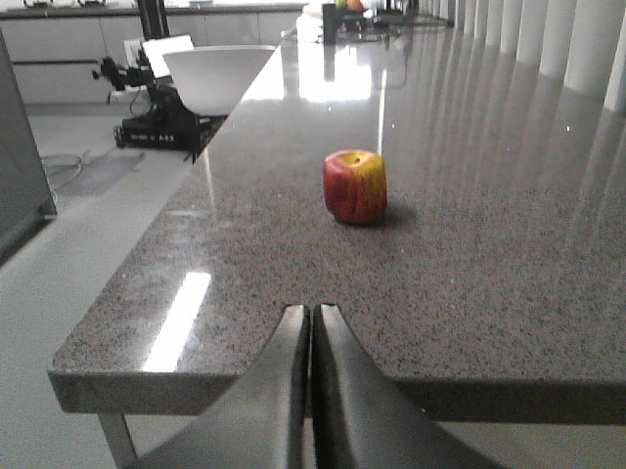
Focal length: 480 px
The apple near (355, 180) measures 6.1 centimetres across.
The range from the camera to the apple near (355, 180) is 46.2 centimetres.
